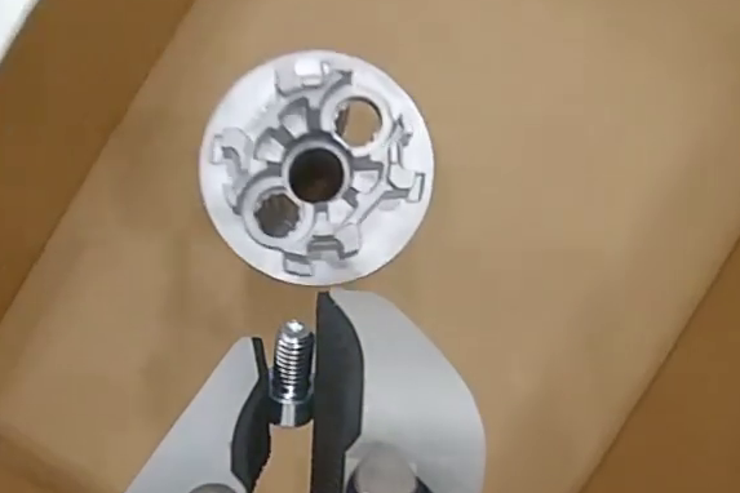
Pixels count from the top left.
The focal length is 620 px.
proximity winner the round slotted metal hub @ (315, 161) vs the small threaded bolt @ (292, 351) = The small threaded bolt.
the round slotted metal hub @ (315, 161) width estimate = 57 millimetres.
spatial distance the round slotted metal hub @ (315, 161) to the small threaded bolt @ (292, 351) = 58 millimetres.
